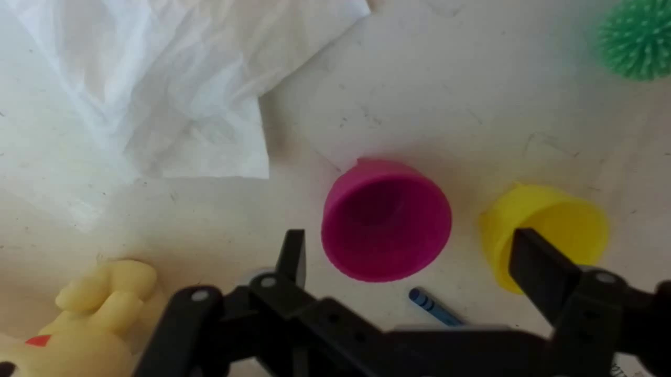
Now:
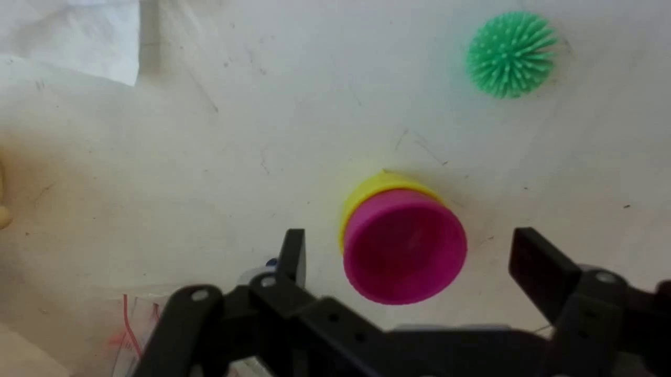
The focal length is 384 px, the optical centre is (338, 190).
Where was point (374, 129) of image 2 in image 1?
[497, 143]
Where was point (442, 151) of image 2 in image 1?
[571, 143]
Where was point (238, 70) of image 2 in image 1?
[354, 127]
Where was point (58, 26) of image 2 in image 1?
[185, 142]
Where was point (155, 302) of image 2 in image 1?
hidden
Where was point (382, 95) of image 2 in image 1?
[502, 107]
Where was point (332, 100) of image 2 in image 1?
[451, 128]
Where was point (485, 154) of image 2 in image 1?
[618, 133]
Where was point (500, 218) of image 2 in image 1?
[641, 190]
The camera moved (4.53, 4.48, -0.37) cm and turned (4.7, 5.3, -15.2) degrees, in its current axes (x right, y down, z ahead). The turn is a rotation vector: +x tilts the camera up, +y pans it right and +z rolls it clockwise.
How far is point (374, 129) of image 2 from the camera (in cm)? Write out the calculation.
In image 1: (497, 143)
Lens distortion: small
Corrected for the turn = (497, 143) rotated by (-4.7, -5.3, 15.2) degrees = (459, 213)
Shift in x = 459 - 374 = 85 px
Pixels from centre = 459 - 338 = 121 px
Depth = (focal length * move right - pixels from centre * move ahead) / shift = (384 * 4.53 - 121 * (-0.37)) / 85 = (1739.52 - (-44.77)) / 85 = 1784.29 / 85 = 21.0 cm
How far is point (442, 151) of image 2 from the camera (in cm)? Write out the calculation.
In image 1: (571, 143)
Lens distortion: small
Corrected for the turn = (571, 143) rotated by (-4.7, -5.3, 15.2) degrees = (525, 231)
Shift in x = 525 - 442 = 83 px
Pixels from centre = 525 - 338 = 187 px
Depth = (focal length * move right - pixels from centre * move ahead) / shift = (384 * 4.53 - 187 * (-0.37)) / 83 = (1739.52 - (-69.19)) / 83 = 1808.71 / 83 = 21.8 cm
